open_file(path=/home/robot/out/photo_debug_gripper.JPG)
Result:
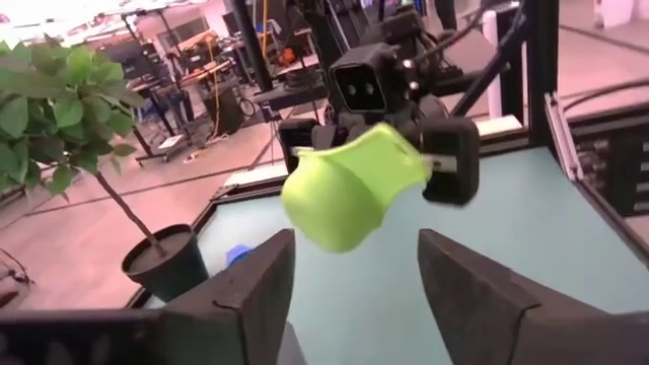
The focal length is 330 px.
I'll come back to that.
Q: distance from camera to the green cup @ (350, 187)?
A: 141 mm
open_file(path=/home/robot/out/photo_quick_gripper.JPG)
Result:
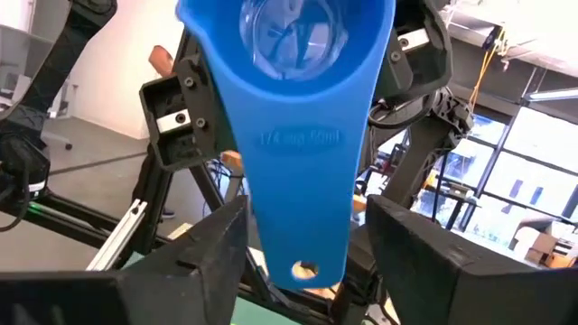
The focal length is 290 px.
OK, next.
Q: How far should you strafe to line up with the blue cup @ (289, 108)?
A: Left: 10 mm
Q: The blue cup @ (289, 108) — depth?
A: 72 mm
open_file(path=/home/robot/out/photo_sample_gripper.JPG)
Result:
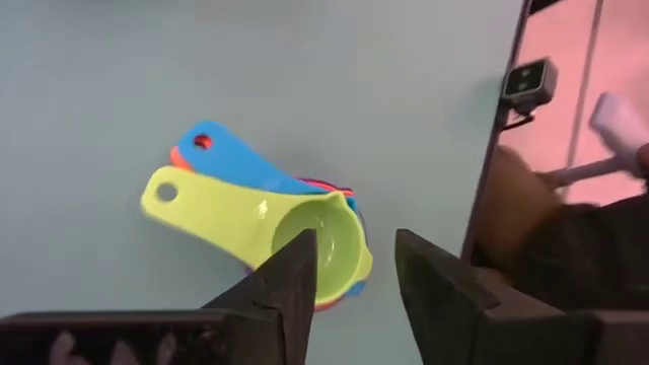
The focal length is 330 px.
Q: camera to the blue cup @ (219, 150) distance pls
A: 182 mm
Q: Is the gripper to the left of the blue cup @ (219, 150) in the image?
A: No
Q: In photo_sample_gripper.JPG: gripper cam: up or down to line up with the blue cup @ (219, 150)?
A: Up
